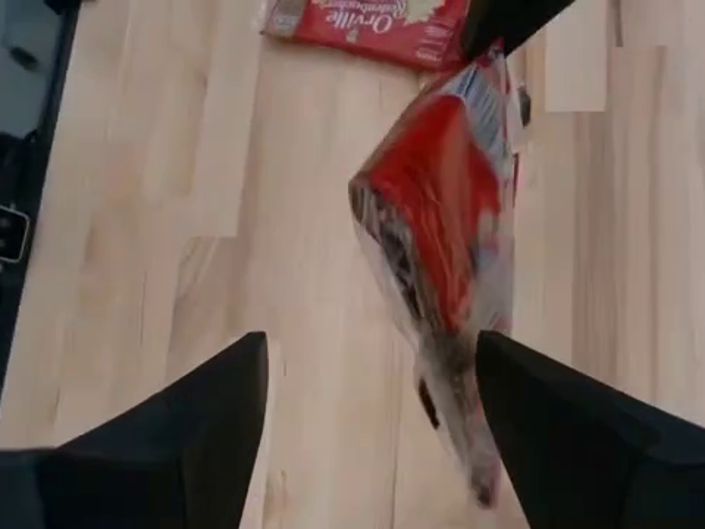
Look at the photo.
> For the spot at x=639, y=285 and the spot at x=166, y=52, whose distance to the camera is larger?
The farther one is the spot at x=166, y=52.
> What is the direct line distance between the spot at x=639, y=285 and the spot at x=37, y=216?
It's about 49.1 centimeters.
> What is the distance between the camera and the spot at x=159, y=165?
The spot at x=159, y=165 sits about 40.7 centimeters away.
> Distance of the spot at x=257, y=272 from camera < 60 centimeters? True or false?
true
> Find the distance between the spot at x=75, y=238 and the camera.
Maybe 40.6 centimeters.
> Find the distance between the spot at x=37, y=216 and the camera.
Approximately 41.8 centimeters.
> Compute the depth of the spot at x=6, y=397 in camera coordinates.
38.6 centimeters.
